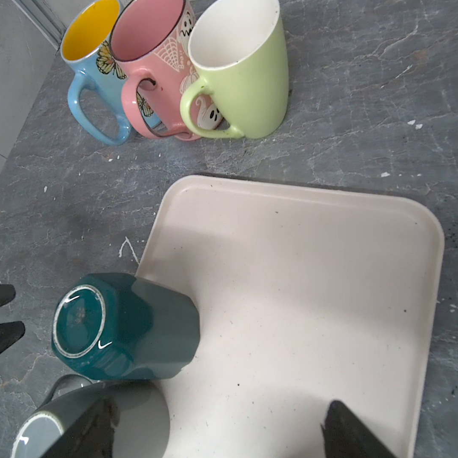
To come in line with the gripper, the light green mug at [241, 26] has to travel across the image to the left.
Vertical direction in the photo, the beige tray at [306, 270] to the light green mug at [241, 26]: up.
Best lateral move for the gripper to clear the beige tray at [306, 270]: left.
